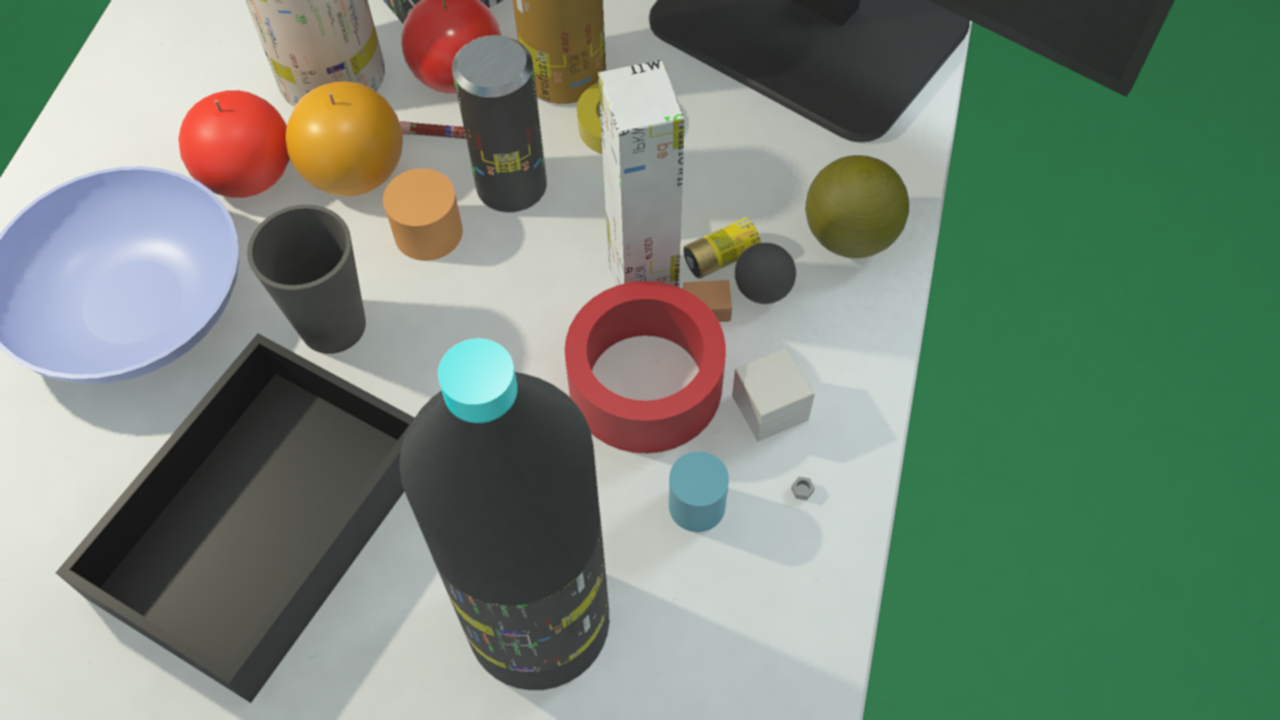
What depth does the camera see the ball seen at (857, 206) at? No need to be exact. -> 84 cm
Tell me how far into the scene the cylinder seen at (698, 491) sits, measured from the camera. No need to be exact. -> 76 cm
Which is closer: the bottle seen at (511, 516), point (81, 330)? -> the bottle seen at (511, 516)
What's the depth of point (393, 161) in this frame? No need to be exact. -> 90 cm
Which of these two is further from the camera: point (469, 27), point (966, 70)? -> point (966, 70)
